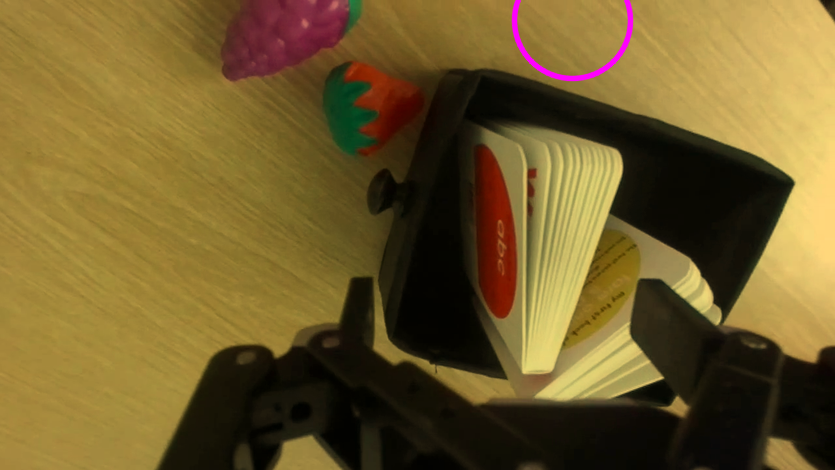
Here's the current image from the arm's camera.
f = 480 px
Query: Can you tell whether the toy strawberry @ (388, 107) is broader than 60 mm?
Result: nope
